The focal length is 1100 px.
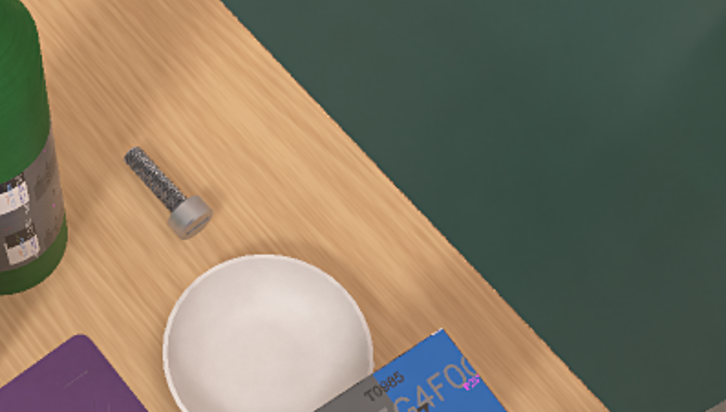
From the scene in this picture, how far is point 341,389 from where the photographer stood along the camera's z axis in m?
0.73

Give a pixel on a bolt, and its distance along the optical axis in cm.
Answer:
(172, 198), 76.2 cm

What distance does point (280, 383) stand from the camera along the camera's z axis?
2.409 feet

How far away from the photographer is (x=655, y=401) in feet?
5.96

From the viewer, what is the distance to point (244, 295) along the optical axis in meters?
0.75

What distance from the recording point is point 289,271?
2.461 ft

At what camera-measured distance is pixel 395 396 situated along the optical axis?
0.57 metres

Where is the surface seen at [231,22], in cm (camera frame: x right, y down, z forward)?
(-10.5, -14.6, 86.5)

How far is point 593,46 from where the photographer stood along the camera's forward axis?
2.13 meters

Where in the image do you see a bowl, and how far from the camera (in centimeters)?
(262, 348), 74.3 centimeters

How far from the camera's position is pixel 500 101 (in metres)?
2.04
